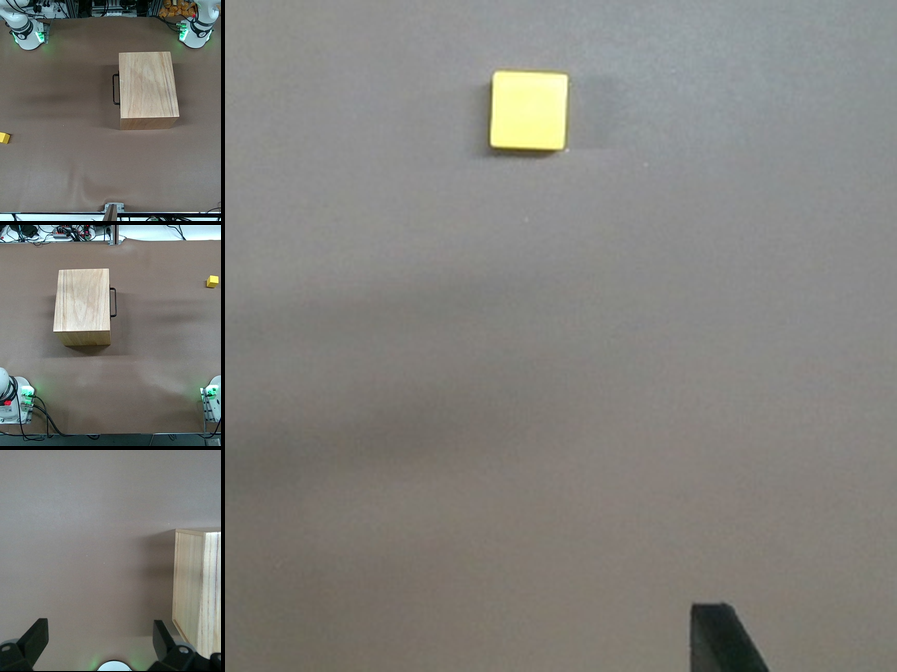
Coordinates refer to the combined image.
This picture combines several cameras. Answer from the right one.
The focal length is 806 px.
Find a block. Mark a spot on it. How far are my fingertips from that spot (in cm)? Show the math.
Where the fingertips would meet: pixel (455, 618), depth ~ 16.4 cm
Block: pixel (530, 112), depth ~ 54.3 cm
Ahead = object depth - fingertip depth = 54.3 - 16.4 = 37.9 cm
Right of the fingertips ~ 2.6 cm
Down from the fingertips ~ -20.4 cm
Straight-line distance = sqrt(ahead**2 + right**2 + down**2) = sqrt(37.9**2 + 2.6**2 + (-20.4)**2) = 43.1 cm
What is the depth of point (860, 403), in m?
0.63
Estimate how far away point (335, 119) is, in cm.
59.1
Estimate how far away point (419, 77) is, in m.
0.58
